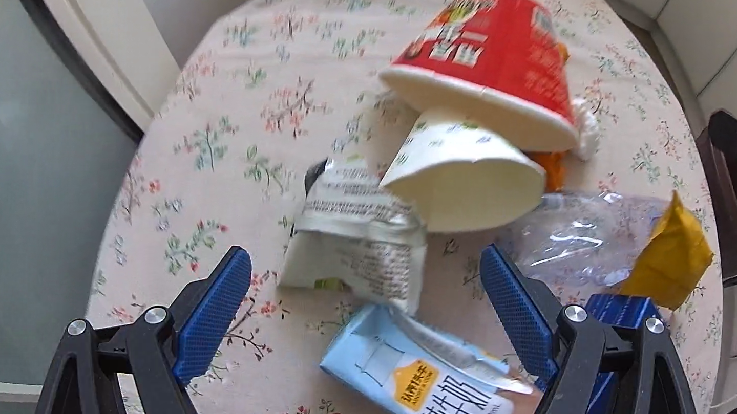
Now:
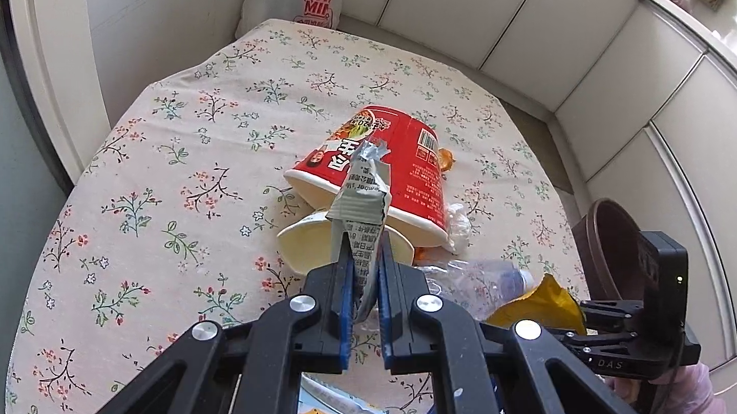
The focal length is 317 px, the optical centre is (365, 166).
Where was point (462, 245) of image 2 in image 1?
[591, 149]
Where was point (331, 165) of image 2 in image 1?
[433, 55]
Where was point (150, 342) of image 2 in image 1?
hidden
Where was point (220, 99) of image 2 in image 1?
[297, 17]
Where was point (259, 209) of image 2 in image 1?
[353, 119]
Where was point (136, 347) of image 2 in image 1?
hidden
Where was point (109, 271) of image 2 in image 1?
[182, 214]
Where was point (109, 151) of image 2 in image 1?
[180, 90]
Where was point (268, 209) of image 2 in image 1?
[364, 118]
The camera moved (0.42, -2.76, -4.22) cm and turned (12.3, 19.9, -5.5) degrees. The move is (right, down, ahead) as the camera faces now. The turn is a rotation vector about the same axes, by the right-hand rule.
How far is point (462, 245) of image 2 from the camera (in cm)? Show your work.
Match in image 1: (591, 149)
Lens distortion: too large to triangulate
Estimated depth ≈ 29.6 cm
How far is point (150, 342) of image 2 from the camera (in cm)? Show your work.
Match in image 1: hidden, so can't triangulate
Estimated depth ≈ 16.0 cm
